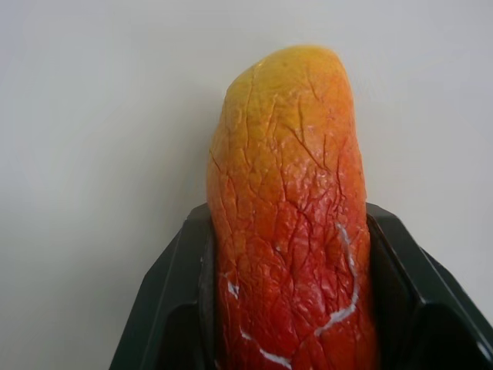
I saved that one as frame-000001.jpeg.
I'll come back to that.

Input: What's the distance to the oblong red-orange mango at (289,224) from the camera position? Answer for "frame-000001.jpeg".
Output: Around 63mm.
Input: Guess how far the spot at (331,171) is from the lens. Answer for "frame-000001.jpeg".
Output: Around 67mm.
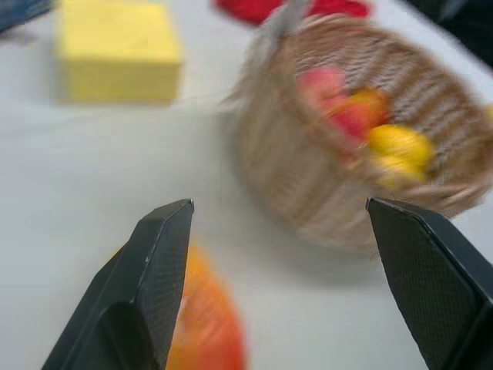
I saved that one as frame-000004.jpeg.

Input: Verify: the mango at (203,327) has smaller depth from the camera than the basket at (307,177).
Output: Yep.
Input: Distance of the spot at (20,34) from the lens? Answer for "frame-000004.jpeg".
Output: Around 293mm.
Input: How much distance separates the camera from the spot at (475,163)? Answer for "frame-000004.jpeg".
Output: Around 245mm.
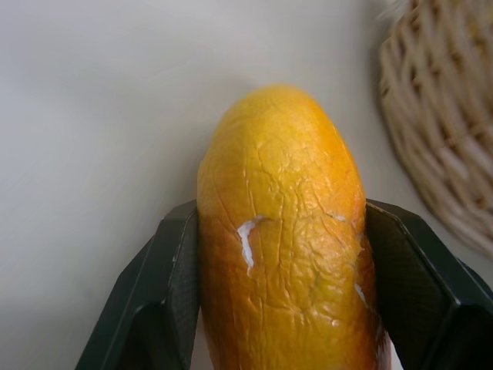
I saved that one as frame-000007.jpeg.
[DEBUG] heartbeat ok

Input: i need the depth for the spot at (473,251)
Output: Around 156mm.
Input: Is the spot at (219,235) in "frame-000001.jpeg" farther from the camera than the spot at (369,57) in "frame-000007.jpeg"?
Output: Nope.
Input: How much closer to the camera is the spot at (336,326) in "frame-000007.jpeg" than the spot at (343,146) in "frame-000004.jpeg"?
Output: 119mm.
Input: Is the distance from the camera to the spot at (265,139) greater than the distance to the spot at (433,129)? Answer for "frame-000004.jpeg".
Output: Nope.
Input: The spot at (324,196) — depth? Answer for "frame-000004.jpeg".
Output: Around 208mm.
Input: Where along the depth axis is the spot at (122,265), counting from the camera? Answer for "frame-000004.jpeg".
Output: Around 63mm.
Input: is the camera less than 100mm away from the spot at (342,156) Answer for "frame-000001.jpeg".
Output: Yep.
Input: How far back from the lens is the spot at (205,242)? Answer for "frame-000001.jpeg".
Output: Around 67mm.
